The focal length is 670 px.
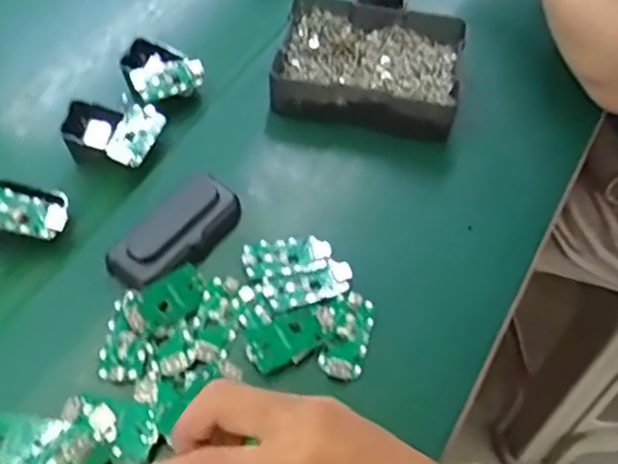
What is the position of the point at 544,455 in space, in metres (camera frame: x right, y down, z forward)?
(0.367, 0.349, 1.079)

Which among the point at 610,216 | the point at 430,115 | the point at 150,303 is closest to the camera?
the point at 150,303

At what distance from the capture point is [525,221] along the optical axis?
591 mm

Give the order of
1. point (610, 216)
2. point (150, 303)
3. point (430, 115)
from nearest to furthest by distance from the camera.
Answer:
point (150, 303)
point (430, 115)
point (610, 216)

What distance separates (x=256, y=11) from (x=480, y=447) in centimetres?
81.3

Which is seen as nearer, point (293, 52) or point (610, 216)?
point (293, 52)

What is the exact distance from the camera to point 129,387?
444 millimetres

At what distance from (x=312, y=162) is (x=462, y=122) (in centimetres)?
13.7

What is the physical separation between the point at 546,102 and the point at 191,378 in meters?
0.39

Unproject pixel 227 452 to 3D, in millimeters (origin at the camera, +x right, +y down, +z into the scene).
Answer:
(-33, 90, 274)

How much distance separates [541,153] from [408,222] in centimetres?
13.1

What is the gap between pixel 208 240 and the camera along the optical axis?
49.9 centimetres

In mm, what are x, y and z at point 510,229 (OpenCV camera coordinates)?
(175, -2, 591)

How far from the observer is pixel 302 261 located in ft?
1.67

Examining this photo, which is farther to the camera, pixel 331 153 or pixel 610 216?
pixel 610 216

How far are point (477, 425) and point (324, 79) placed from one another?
767 millimetres

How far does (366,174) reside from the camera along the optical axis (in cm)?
58.2

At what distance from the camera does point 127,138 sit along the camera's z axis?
54.1 centimetres

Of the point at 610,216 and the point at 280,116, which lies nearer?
the point at 280,116

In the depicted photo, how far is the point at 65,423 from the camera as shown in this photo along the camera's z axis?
419mm

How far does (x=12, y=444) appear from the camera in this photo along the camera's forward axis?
412 millimetres

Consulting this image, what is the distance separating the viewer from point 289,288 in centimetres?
49.0

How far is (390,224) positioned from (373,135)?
7.9 cm
